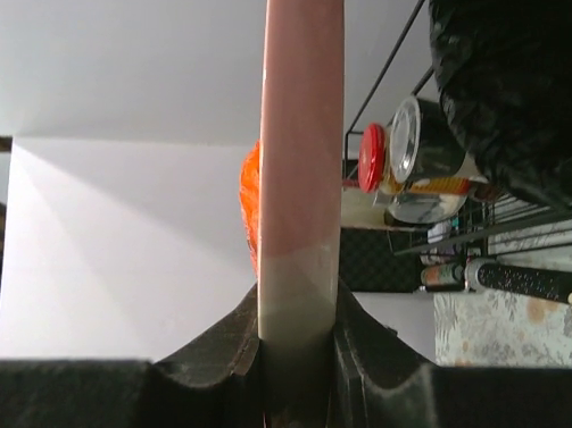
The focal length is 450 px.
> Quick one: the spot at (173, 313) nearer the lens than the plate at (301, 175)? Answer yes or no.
No
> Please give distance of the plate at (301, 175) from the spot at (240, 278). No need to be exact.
approx 36 inches
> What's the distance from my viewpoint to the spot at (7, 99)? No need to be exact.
Close to 32 inches.
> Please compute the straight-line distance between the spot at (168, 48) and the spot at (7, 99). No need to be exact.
The distance is about 14 inches.
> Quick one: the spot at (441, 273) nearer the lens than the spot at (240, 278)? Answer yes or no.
Yes
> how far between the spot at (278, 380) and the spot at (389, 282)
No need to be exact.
35 inches or so.
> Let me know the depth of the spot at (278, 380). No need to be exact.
Close to 4 inches.
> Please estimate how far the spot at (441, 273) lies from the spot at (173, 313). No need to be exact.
22 inches or so.
